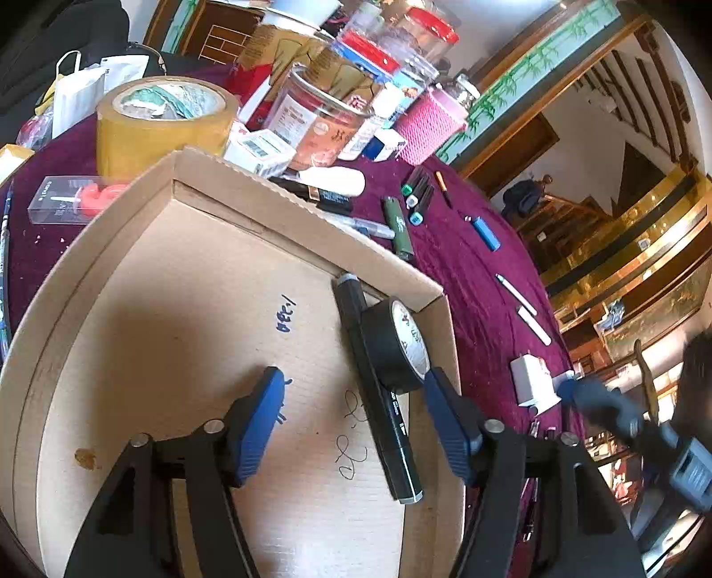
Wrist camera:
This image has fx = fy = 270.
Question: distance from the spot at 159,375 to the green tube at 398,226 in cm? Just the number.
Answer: 23.7

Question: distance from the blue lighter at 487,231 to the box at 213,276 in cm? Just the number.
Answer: 47.8

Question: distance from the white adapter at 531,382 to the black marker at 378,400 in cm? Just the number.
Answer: 22.4

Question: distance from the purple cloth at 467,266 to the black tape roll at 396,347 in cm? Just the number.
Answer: 25.0

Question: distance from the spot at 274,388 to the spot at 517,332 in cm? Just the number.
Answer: 36.8

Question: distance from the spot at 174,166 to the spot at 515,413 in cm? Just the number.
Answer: 37.1

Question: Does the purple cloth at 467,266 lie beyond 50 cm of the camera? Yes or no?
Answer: No.

